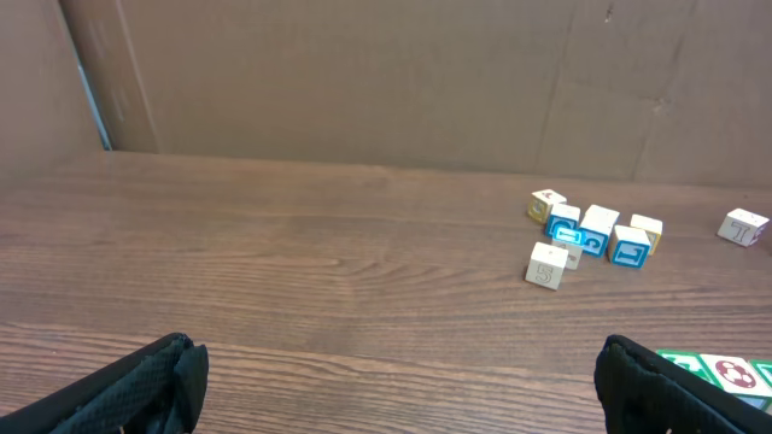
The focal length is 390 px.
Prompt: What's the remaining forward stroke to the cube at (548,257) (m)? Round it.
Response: 0.24 m

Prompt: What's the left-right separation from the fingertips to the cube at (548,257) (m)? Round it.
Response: 0.15 m to the right

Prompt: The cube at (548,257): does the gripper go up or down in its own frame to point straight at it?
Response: down

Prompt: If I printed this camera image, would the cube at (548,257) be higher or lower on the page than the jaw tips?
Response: higher

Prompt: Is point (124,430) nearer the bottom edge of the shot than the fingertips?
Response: yes

